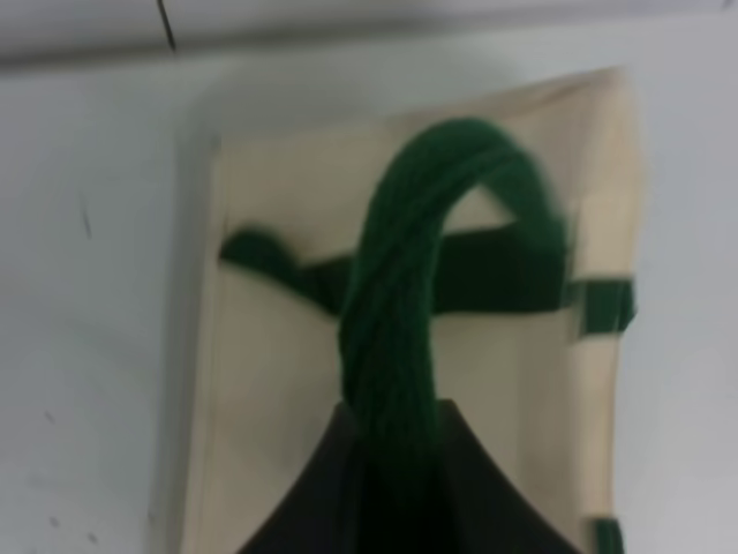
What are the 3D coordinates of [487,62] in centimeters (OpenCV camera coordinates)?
(7.8, -15.2, 48.9)

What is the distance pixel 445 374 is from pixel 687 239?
0.185 metres

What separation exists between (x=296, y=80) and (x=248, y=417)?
0.767 ft

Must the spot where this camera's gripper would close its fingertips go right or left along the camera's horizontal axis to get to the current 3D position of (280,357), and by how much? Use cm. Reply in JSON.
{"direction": "left", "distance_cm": 5.7}

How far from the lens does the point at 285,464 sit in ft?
1.244

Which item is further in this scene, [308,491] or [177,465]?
[177,465]

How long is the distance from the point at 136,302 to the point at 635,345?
30.8 cm

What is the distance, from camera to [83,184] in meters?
0.456

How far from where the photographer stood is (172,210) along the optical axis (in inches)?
18.01

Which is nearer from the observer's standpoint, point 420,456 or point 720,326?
point 420,456

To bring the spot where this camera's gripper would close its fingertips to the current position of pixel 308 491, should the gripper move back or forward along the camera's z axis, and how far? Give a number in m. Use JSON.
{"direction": "back", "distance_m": 0.033}

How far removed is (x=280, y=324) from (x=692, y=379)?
247 mm

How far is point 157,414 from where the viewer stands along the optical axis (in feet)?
1.398

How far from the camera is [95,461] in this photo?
418 millimetres

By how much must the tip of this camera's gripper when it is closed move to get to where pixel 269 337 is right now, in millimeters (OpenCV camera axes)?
(-64, 2, 275)

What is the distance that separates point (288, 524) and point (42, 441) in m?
0.389

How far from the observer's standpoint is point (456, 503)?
3.46 inches

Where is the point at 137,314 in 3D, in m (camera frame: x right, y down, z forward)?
(-0.149, 0.021, 0.440)

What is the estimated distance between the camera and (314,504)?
8.8cm

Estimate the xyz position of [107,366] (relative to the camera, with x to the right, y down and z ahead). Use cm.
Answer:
(-16.4, 5.2, 43.1)

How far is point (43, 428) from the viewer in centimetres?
41.9

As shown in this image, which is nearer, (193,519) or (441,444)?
(441,444)

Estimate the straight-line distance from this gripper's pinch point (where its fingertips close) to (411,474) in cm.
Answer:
2.4

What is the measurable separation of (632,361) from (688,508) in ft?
0.289

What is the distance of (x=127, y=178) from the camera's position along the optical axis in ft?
1.508
